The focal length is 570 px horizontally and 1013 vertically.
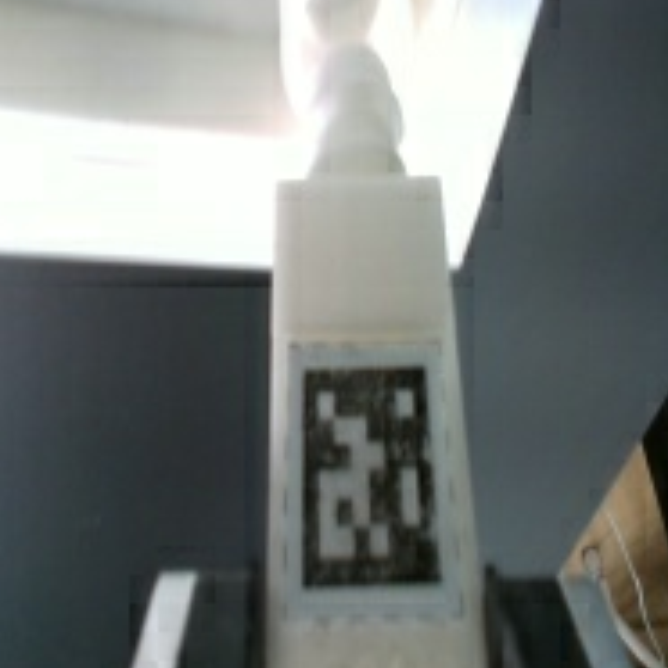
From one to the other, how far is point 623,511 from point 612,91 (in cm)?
212.2

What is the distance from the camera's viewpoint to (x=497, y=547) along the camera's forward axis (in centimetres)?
34.6

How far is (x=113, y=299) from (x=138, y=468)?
0.069m

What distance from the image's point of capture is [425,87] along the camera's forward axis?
0.149 m

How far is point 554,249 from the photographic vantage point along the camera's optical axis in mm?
226

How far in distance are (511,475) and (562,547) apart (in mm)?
76

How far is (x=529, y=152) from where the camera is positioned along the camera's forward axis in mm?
201

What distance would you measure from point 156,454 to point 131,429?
1.6 centimetres

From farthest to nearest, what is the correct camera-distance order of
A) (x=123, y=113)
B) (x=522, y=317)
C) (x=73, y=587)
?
(x=73, y=587)
(x=522, y=317)
(x=123, y=113)

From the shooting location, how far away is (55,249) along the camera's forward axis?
6.29 inches

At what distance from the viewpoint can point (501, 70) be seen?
149 millimetres

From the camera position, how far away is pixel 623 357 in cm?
26.7

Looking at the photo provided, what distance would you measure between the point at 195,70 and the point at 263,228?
31 mm

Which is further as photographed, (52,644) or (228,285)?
(52,644)

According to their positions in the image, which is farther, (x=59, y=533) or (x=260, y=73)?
(x=59, y=533)

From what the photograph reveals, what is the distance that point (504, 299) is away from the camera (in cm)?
23.8

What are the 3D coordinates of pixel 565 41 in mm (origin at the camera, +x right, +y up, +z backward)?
(74, 53, -181)

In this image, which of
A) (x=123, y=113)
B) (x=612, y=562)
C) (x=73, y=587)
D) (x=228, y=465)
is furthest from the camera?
(x=612, y=562)

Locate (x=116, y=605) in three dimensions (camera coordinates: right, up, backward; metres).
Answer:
(-0.125, -0.087, -0.329)

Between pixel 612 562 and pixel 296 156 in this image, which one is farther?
pixel 612 562

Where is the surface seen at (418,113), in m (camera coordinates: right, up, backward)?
(0.023, 0.034, -0.153)

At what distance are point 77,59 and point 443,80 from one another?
9.6 centimetres

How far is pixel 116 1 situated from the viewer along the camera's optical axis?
158mm
